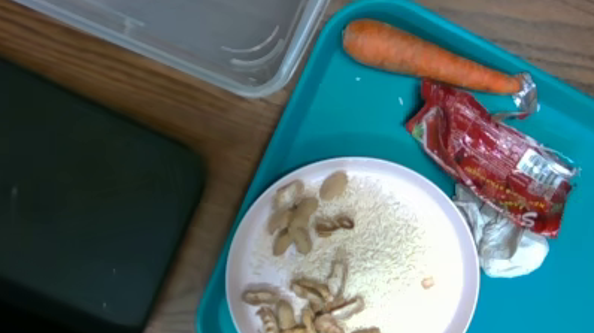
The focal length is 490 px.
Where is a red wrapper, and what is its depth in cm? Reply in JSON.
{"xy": [494, 159], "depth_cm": 34.6}
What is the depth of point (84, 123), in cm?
34.5
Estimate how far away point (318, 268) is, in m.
0.364
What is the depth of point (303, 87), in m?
0.333
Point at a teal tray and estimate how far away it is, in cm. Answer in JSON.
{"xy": [576, 324], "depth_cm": 39.3}
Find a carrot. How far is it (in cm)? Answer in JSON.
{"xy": [388, 48], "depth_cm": 31.8}
